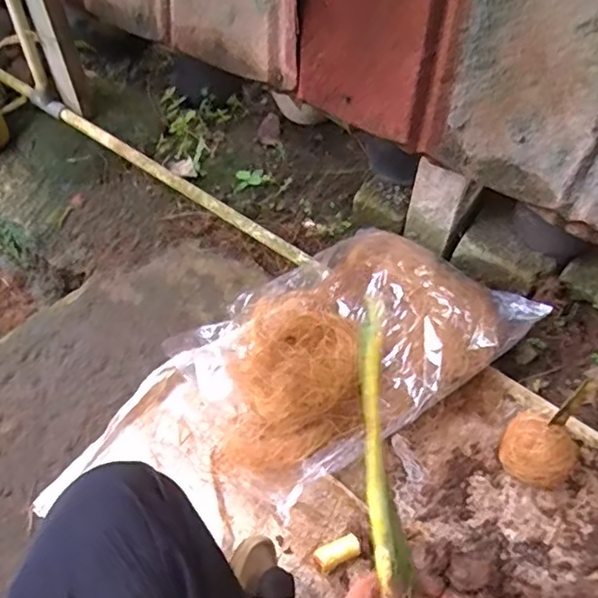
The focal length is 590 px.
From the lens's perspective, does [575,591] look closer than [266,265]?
Yes

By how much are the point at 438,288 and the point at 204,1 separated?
0.528m

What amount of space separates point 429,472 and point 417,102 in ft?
1.532

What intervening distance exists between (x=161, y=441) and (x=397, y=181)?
581 millimetres

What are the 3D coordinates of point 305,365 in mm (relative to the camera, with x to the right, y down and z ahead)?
(7, 78, 697)

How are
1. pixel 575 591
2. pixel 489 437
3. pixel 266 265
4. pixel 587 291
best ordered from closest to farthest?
pixel 575 591, pixel 489 437, pixel 587 291, pixel 266 265

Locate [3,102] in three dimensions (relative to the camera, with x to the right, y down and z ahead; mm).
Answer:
(-652, -432, 1291)

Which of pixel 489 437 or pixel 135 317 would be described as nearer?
pixel 489 437

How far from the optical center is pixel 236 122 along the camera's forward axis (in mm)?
1235

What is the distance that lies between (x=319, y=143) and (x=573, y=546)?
2.727 feet

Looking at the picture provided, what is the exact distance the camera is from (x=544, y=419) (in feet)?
2.385

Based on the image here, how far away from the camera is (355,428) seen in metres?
0.735

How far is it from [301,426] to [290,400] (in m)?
0.071

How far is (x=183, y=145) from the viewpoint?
1141 mm

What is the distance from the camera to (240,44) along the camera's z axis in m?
0.859

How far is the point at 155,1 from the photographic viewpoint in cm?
90.5

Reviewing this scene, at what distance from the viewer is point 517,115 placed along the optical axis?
0.654m

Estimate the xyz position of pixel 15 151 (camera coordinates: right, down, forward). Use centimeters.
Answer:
(-56.7, -29.6, 117.3)

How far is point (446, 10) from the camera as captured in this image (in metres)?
0.631

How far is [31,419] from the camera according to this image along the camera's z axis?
0.810 m

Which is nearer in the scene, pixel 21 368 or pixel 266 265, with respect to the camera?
pixel 21 368

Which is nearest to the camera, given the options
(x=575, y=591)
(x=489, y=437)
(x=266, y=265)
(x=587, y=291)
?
(x=575, y=591)

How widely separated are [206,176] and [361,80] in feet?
1.404
